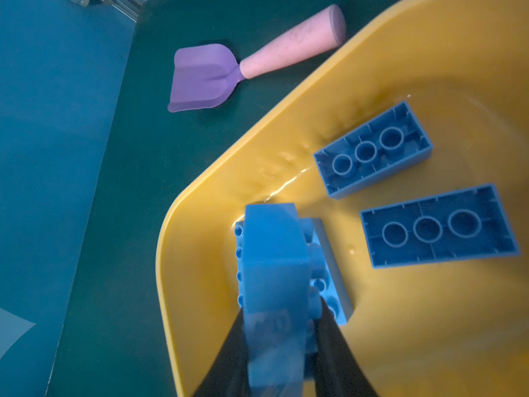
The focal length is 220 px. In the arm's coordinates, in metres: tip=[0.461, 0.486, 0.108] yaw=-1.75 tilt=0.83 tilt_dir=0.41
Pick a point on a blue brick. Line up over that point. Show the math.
Blue brick: at (390, 142)
Going straight down, the gripper lands at: (276, 310)
Error right in the image ≈ 0.046 m
Error up in the image ≈ 0.081 m
Image right, in the arm's axes = (cos(yaw), sin(yaw)) = (cos(-1.75), sin(-1.75)) = (-0.178, -0.984)
Image up, in the arm's axes = (-sin(yaw), cos(yaw)) = (0.984, -0.178)
Move = error right × image right + error up × image up = 0.046 × (-0.178, -0.984) + 0.081 × (0.984, -0.178) = (0.072, -0.060) m
Target = tip + move = (0.461, 0.486) + (0.072, -0.060) = (0.533, 0.426) m
Length of the move = √(0.072² + (-0.060)²) = 0.094 m
Lined up already (within 0.02 m)? 0.094 ≥ 0.02, so no
